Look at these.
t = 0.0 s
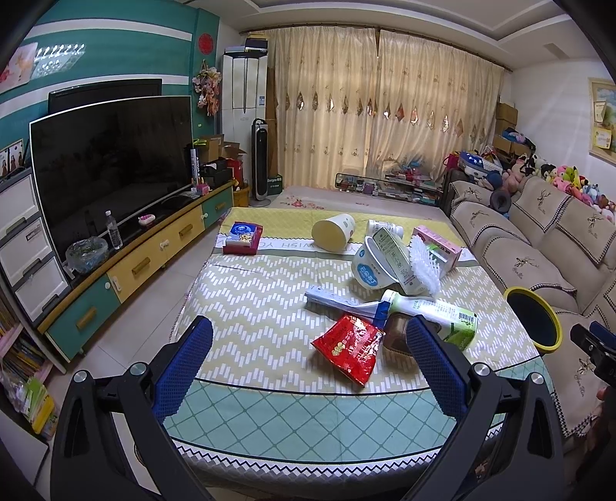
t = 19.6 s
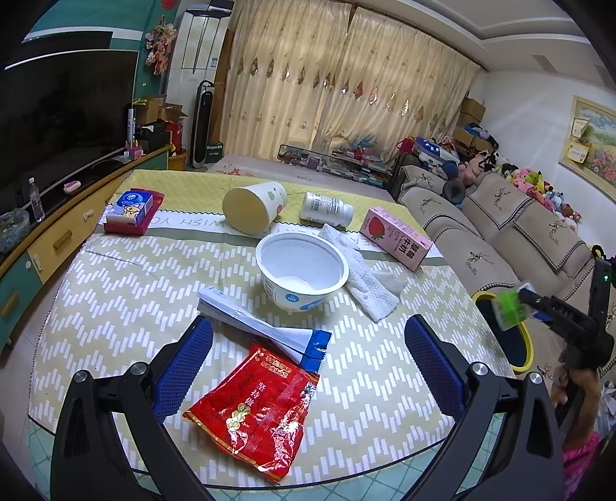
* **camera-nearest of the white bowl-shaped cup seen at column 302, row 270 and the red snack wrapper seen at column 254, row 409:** The red snack wrapper.
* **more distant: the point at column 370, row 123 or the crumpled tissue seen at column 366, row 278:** The point at column 370, row 123.
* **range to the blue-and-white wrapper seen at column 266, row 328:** 18.7 centimeters.
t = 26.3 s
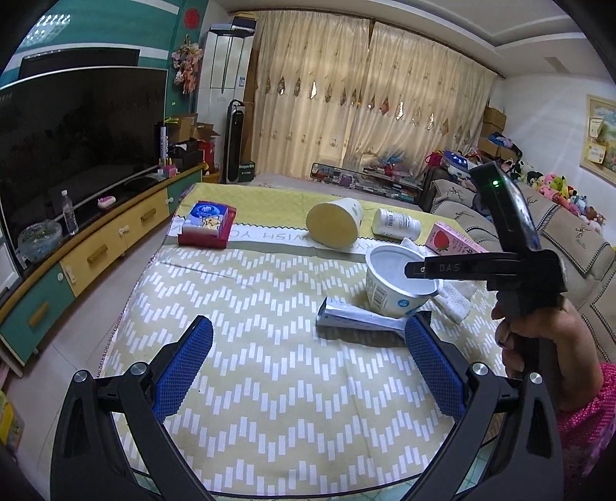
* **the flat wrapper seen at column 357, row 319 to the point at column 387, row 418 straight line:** 9.4 centimeters.
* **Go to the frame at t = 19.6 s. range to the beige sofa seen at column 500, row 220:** 144.5 centimeters.
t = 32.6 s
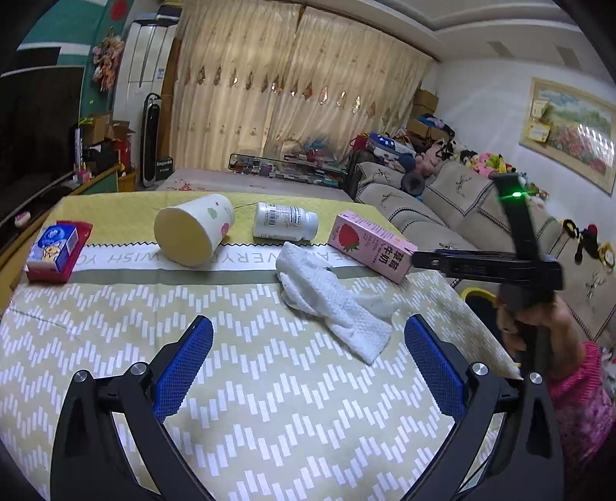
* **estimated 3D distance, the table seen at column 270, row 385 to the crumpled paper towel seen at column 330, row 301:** 9.6 centimeters.
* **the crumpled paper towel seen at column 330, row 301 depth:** 21.8 centimeters.
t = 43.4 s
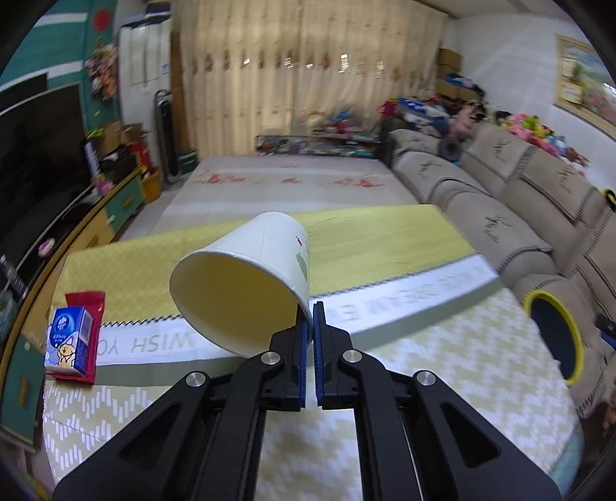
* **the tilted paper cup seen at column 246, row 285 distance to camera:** 14.8 centimeters.
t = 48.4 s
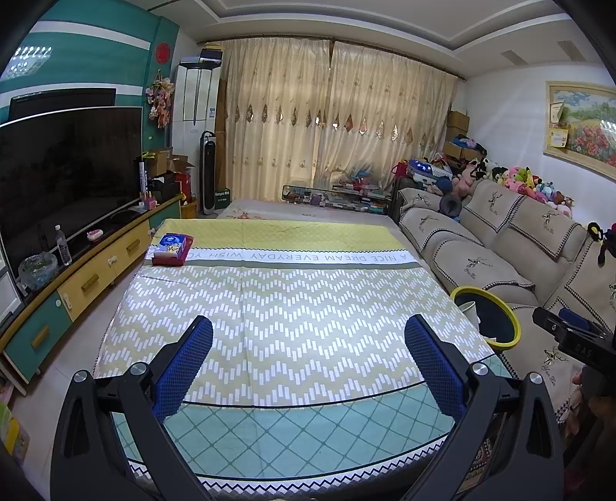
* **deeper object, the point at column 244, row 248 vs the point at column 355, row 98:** The point at column 355, row 98.
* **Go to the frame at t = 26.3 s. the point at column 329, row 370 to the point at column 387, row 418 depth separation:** 3.6 centimeters.
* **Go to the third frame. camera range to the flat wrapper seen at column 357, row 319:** 20.3 centimeters.
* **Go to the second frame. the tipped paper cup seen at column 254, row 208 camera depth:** 31.1 centimeters.
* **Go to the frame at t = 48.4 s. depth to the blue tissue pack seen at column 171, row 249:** 41.0 centimeters.
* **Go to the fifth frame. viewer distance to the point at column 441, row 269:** 27.7 centimeters.
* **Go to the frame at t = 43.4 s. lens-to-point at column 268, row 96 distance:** 218.0 centimeters.
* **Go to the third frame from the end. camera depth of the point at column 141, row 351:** 14.3 centimeters.
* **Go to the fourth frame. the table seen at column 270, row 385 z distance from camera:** 15.6 centimeters.
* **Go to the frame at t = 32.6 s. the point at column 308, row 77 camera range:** 215.8 centimeters.
